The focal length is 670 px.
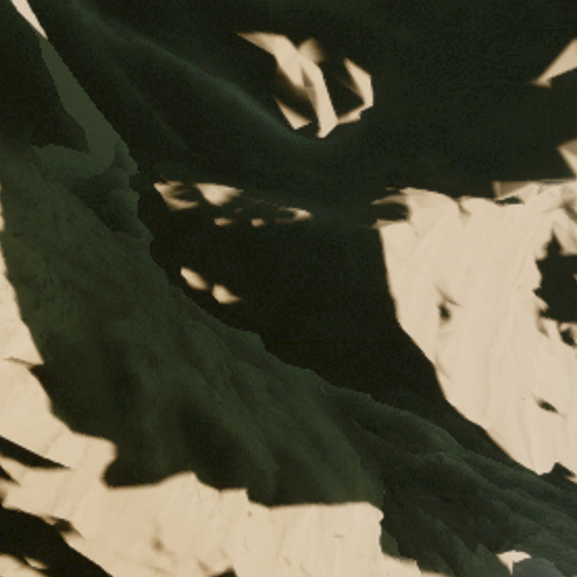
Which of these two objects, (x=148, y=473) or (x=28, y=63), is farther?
(x=28, y=63)

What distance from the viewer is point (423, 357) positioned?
14.0 m

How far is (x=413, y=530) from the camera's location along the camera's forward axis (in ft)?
106

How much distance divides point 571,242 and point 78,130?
622 inches

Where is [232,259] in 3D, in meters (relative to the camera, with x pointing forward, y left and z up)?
(14.96, 1.18, 0.73)

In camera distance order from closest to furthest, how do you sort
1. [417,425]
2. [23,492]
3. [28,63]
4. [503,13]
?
1. [23,492]
2. [503,13]
3. [28,63]
4. [417,425]

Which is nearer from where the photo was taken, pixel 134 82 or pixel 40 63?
pixel 134 82

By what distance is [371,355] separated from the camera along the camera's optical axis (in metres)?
14.0

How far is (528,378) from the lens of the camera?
16.1 m

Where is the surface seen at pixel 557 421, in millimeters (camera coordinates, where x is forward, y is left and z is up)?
(16194, -6565, -3149)

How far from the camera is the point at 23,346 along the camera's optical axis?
44.0 feet

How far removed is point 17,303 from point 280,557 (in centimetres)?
812

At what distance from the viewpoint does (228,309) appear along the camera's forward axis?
14.1 metres

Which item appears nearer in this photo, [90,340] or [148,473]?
[148,473]

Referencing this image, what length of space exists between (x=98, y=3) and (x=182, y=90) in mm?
2909

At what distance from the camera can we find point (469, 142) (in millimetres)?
16260

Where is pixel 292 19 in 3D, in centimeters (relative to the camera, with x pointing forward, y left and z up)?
(1334, -10, 565)

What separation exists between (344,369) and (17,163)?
33.8ft

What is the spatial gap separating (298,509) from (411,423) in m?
8.10

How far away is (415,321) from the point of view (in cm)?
1371

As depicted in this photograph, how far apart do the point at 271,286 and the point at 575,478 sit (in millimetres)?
8731

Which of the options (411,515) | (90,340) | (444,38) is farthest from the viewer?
(411,515)

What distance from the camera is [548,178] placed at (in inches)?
648
